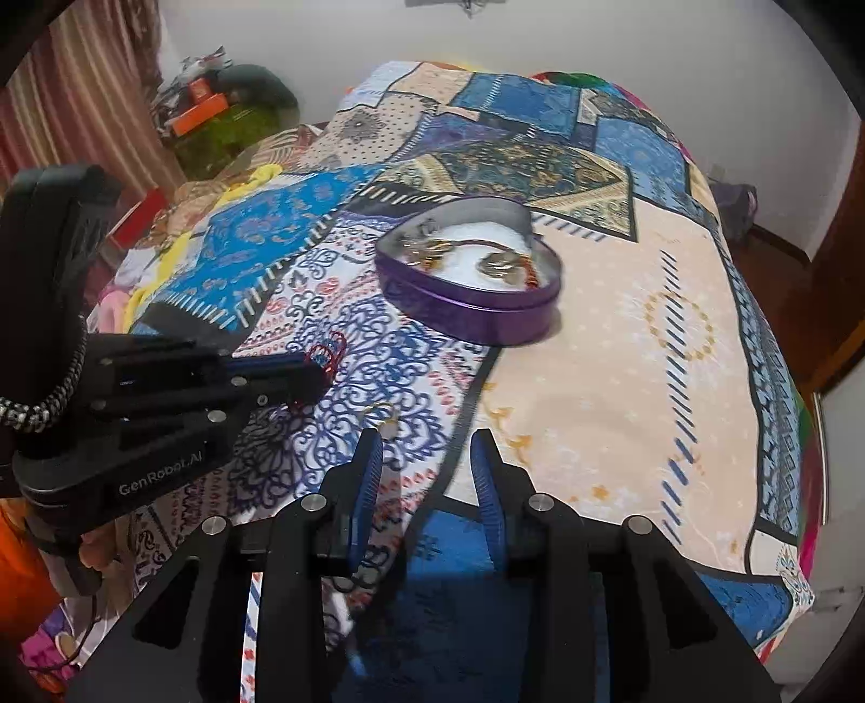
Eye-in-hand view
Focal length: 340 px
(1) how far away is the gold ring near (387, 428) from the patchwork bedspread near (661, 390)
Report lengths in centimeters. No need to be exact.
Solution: 14
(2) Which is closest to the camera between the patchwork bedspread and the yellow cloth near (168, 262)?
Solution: patchwork bedspread
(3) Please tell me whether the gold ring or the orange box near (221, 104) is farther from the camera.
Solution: orange box
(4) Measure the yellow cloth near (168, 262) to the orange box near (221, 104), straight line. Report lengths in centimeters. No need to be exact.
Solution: 123
